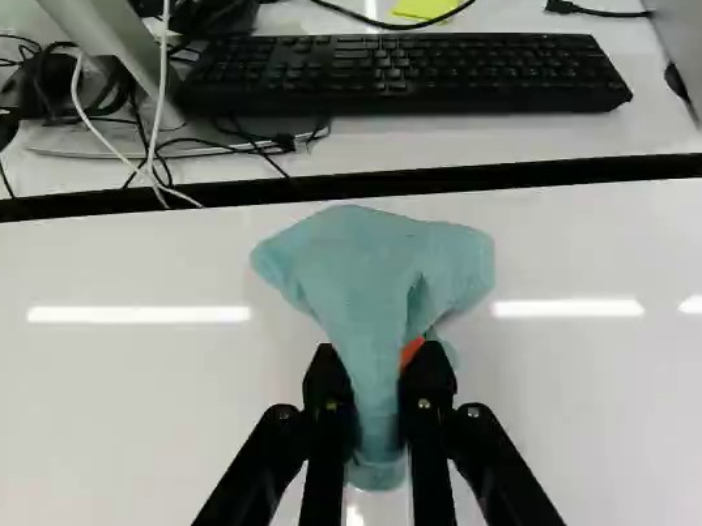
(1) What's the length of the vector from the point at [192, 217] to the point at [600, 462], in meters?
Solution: roughly 0.372 meters
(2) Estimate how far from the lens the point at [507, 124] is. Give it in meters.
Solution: roughly 0.310 meters
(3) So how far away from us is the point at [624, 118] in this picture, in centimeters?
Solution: roughly 29.6 centimeters
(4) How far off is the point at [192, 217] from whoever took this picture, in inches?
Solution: roughly 12.1 inches
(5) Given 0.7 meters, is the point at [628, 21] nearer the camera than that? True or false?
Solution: true
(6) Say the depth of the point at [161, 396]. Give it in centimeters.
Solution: roughly 23.3 centimeters
